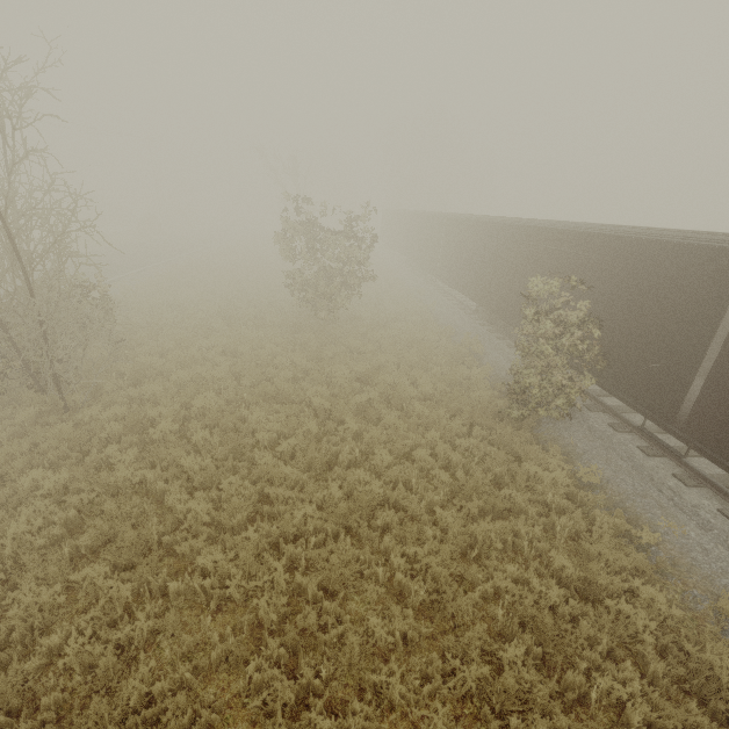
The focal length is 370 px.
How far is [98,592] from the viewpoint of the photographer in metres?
5.43

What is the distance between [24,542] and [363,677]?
18.2 feet

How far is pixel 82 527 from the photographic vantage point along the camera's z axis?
6564 mm

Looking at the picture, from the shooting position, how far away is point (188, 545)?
593 centimetres

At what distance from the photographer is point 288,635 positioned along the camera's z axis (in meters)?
4.88

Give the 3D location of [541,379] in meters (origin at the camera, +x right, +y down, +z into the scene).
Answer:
(4.70, 0.38, 9.86)

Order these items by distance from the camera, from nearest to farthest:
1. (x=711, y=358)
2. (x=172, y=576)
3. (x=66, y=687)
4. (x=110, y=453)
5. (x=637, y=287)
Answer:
(x=66, y=687)
(x=172, y=576)
(x=110, y=453)
(x=637, y=287)
(x=711, y=358)

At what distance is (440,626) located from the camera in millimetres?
5512

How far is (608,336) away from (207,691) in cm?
1071

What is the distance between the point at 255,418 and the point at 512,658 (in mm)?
7128

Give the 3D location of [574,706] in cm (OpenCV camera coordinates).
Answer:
(267, 435, 473)

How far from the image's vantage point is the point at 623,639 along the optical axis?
5.56m

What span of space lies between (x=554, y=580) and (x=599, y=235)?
8.64 metres

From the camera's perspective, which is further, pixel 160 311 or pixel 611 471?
pixel 160 311

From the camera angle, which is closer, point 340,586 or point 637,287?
point 340,586

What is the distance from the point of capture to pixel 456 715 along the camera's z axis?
4.45 meters

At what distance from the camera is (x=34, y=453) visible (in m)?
8.22

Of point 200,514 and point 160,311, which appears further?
point 160,311

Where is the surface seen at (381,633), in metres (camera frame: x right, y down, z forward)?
(0.23, 3.64, 5.03)

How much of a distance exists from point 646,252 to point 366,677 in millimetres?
9896

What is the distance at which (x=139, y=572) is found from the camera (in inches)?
216

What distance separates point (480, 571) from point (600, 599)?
1.76 metres

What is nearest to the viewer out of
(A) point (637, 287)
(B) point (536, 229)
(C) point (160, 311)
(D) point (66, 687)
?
(D) point (66, 687)
